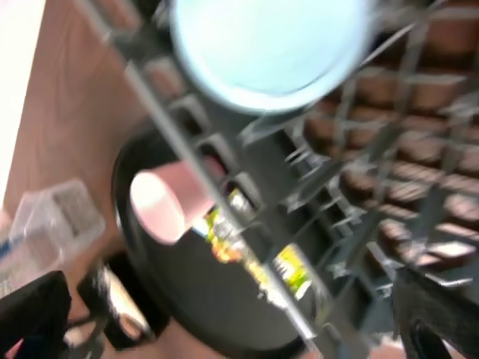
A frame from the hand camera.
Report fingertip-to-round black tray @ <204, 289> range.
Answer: Close to 42.0 cm.
